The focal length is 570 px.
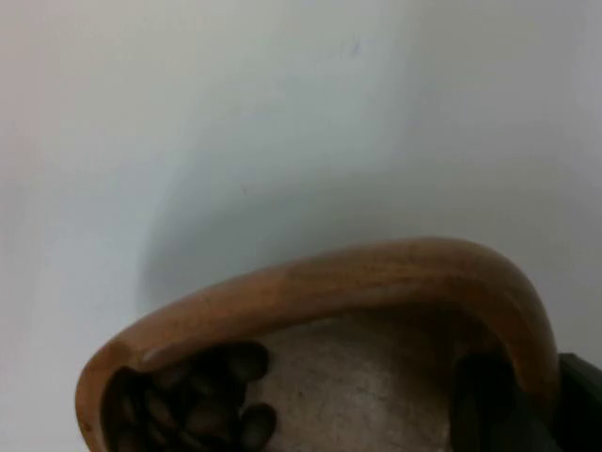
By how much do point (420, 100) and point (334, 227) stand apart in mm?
41

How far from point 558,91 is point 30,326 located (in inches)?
6.27

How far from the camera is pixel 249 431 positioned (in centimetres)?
13.9

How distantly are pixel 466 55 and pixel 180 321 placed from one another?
101 millimetres

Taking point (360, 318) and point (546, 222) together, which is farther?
point (546, 222)

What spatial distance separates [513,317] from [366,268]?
1.14 inches

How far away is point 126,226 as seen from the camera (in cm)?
16.2

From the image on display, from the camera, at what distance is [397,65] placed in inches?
6.08

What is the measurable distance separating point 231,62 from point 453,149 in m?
0.065

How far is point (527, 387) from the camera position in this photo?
111 millimetres

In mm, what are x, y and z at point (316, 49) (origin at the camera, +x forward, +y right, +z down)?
(155, 4, -52)

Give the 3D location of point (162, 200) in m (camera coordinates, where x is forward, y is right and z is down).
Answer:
(0.161, -0.039, -0.012)

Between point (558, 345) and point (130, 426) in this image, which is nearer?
point (130, 426)

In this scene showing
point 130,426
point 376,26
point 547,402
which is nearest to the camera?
point 547,402

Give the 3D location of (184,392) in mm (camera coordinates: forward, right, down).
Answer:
(134, -27, 35)

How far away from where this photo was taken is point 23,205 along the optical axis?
0.537ft

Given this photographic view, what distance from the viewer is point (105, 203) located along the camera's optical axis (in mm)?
162

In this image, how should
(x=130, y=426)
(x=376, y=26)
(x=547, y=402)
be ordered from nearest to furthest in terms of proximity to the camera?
(x=547, y=402), (x=130, y=426), (x=376, y=26)

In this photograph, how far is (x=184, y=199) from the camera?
0.527ft

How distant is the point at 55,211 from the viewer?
163 mm

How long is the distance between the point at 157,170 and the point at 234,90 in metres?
0.031

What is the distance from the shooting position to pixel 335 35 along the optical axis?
0.508ft

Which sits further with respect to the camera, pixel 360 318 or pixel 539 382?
pixel 360 318
